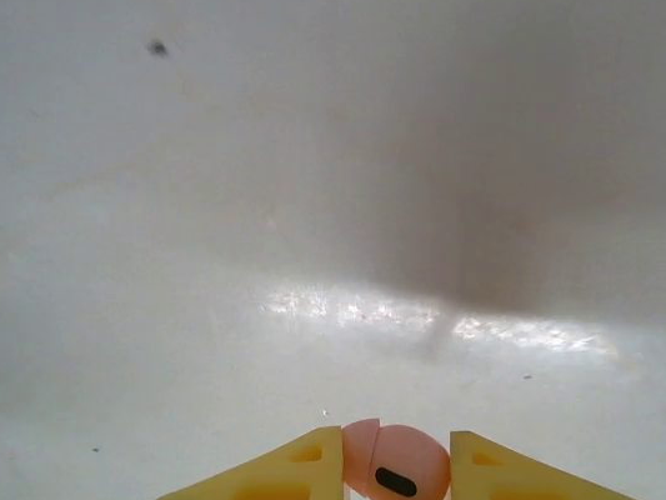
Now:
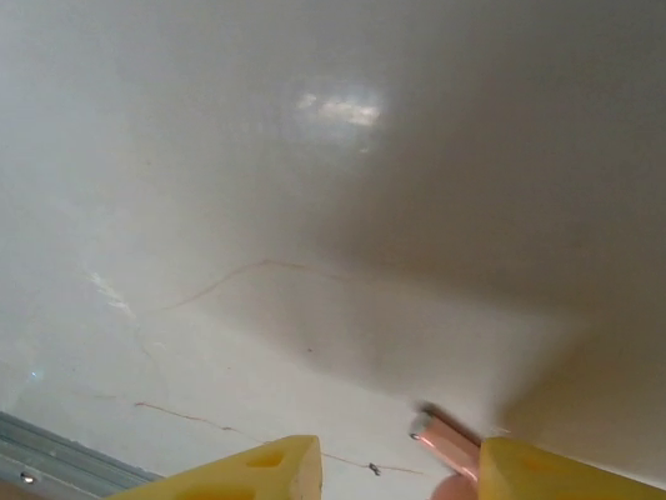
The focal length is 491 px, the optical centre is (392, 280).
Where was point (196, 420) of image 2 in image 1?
out of view
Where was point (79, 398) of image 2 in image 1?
out of view
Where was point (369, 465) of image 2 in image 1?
out of view
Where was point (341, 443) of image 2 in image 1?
out of view
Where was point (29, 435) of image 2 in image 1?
out of view
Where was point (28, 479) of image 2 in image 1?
out of view
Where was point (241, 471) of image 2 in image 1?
on the gripper
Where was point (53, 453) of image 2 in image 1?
out of view
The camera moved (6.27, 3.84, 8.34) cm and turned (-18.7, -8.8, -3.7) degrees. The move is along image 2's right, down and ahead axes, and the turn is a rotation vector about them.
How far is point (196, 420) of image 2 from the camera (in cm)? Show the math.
In image 1: out of view, so can't triangulate
Estimated depth ≈ 14.6 cm
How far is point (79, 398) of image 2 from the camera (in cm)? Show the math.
In image 1: out of view, so can't triangulate
Estimated depth ≈ 17.1 cm
